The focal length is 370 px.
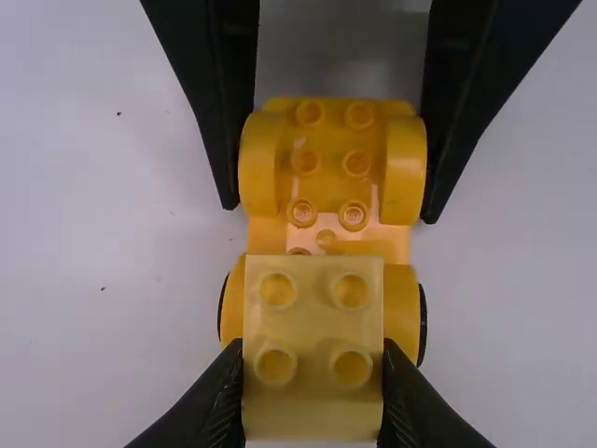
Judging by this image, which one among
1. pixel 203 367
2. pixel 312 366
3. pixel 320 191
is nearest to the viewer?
pixel 312 366

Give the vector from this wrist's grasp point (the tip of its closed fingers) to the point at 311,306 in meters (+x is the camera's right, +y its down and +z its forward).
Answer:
(0.001, -0.016, -0.011)

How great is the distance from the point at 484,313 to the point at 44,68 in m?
0.202

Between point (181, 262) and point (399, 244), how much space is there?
82mm

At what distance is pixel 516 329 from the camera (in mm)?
126

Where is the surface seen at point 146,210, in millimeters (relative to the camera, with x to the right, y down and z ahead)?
(-63, -7, 143)

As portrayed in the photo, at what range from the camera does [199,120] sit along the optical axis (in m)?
0.101

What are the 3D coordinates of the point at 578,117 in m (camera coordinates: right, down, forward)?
(0.100, -0.040, 0.132)

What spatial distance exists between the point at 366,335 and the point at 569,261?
0.301 feet

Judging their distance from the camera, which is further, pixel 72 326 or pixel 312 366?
pixel 72 326

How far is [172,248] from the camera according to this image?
0.460ft

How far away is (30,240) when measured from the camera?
146mm

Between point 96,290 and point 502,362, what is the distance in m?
0.153

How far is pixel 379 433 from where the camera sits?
0.083 m

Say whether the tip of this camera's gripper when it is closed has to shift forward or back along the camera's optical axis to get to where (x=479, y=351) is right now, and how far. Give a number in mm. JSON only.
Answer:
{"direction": "forward", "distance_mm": 32}

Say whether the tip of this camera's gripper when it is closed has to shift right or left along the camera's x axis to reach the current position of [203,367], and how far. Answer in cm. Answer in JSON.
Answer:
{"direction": "left", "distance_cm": 3.9}

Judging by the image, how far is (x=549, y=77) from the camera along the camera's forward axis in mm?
134

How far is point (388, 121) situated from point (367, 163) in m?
0.013

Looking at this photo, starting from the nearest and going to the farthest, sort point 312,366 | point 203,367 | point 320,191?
point 312,366, point 320,191, point 203,367

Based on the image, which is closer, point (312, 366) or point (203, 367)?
point (312, 366)

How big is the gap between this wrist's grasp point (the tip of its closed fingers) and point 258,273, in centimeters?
2.8

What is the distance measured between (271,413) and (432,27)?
13.5 centimetres

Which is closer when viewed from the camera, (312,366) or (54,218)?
(312,366)

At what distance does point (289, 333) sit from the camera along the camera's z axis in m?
0.083

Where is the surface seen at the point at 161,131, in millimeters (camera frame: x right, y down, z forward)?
(-58, -39, 146)

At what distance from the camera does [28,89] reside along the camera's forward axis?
15.3cm

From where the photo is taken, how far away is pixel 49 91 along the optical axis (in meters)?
0.152
